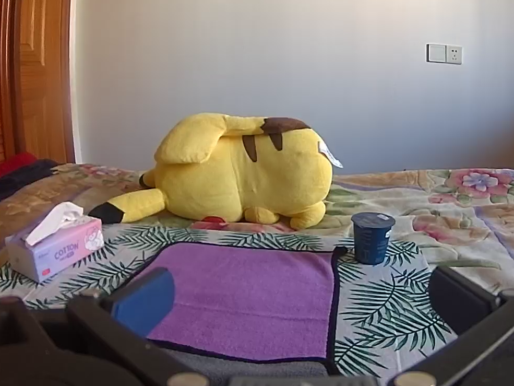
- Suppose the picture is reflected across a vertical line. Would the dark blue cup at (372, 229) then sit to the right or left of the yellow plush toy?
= left
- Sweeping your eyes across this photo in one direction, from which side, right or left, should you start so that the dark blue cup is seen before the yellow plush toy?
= right
